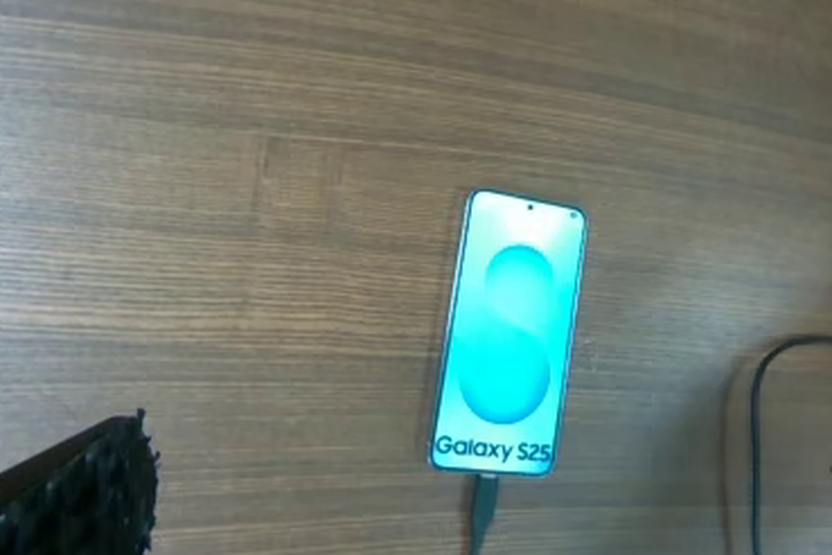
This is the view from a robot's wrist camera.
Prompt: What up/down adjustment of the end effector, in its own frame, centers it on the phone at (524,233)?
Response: down by 12 centimetres

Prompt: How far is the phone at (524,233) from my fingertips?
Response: approximately 30 centimetres

